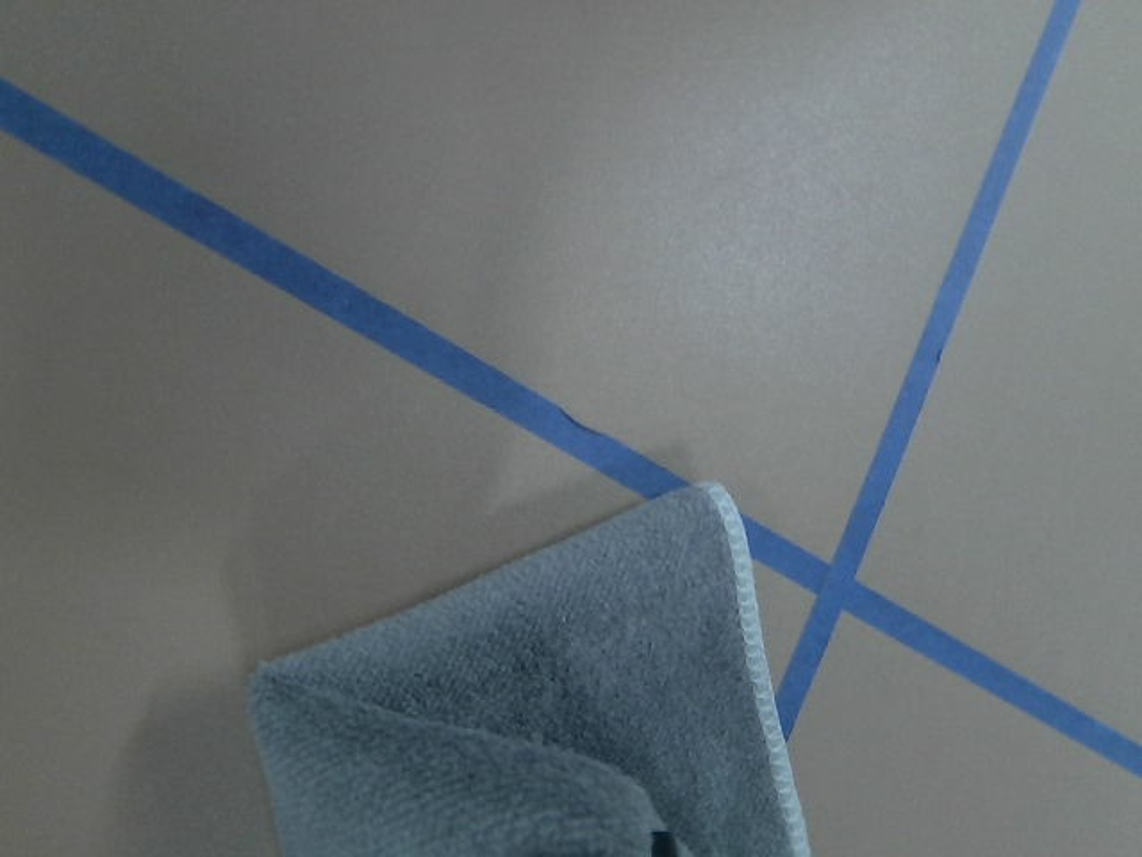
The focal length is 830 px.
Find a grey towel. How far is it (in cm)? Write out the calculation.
Location: (573, 706)
Endpoints: (266, 768), (767, 668)
Apparent size = sqrt((767 - 266)**2 + (768 - 668)**2) = 511 px
Actual size ~ 13.0 cm
Distance = focal length * actual size / apparent size = 830 * 13.0 / 511 = 21.1 cm
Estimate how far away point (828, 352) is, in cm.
25.5
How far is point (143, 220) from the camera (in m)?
0.192
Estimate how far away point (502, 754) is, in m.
0.183
